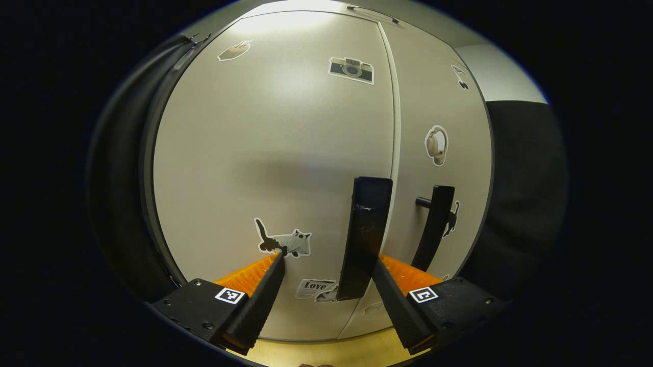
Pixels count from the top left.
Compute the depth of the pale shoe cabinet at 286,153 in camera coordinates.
About 4.7 inches.

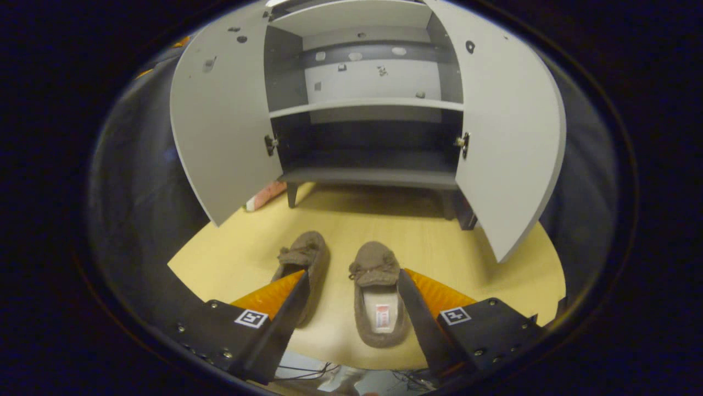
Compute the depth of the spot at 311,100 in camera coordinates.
About 22.6 inches.

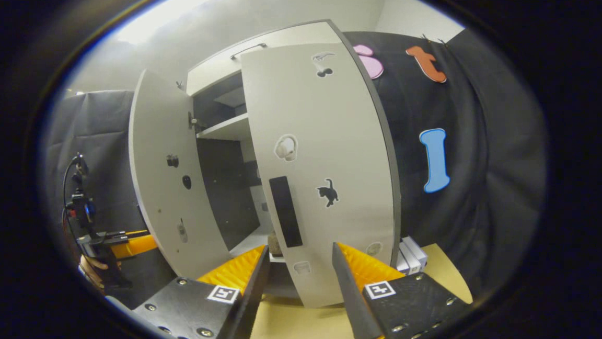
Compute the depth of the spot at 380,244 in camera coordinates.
About 13.3 inches.

